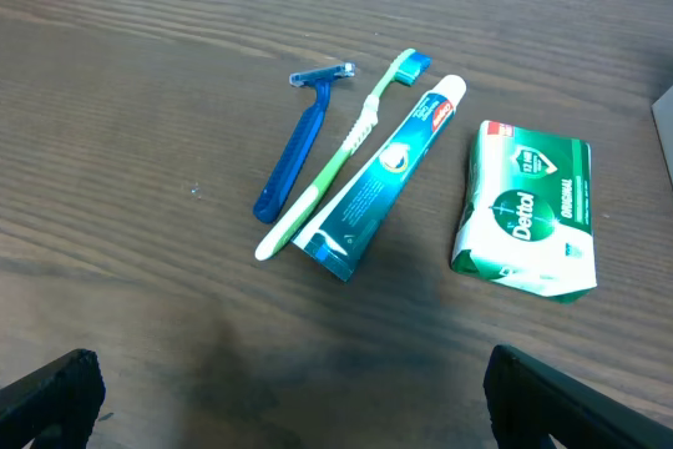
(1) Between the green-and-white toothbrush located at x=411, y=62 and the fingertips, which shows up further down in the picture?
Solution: In the picture, the fingertips appear further down.
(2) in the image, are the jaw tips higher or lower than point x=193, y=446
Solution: The jaw tips are higher in the image.
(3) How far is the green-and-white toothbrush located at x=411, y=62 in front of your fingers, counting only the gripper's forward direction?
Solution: 21.7 cm or so.
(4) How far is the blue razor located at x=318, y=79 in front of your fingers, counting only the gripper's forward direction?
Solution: 21.4 cm or so.
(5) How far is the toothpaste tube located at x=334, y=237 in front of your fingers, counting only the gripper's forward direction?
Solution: 10.5 cm or so.
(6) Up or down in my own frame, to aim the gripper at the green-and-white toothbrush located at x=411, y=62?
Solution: Shift up.
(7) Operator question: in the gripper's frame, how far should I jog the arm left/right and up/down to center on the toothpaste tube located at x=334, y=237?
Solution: You'd move 2.6 cm right and 2.1 cm down.
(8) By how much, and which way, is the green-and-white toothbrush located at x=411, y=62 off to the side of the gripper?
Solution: 8.5 cm right, more or less.
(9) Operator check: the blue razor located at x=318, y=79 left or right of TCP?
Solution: Easy: right.
